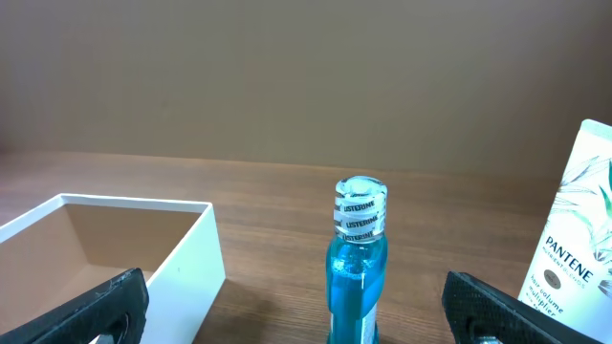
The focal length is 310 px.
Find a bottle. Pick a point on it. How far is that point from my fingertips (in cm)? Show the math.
Where the fingertips would meet: pixel (302, 284), depth ≈ 9.5 cm
Bottle: pixel (356, 262), depth ≈ 18.4 cm
Ahead = object depth − fingertip depth = 18.4 − 9.5 = 8.9 cm
Right of the fingertips ≈ 3.2 cm
Down from the fingertips ≈ 1.9 cm
Total distance = √(ahead² + right² + down²) = √(8.9² + 3.2² + 1.9²) = 9.6 cm
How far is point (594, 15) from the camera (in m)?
0.443
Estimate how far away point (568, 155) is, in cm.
53.3
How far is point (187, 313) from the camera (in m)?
0.272
